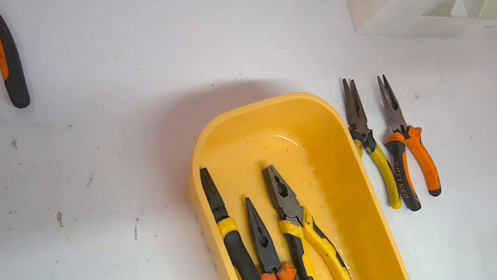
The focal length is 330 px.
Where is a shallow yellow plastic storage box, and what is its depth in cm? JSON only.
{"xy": [288, 131], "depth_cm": 35.0}
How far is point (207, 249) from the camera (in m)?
0.297
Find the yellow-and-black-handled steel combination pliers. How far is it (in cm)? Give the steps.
Pixel: (350, 96)
Opposite edges: (343, 87), (395, 208)
Apparent size = sqrt((395 - 343)**2 + (208 - 87)**2) = 132 px
Physical size ~ 15.4 cm
Depth = focal length * physical size / apparent size = 330 * 15.4 / 132 = 38.5 cm
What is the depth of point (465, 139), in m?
0.506
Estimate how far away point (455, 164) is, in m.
0.481
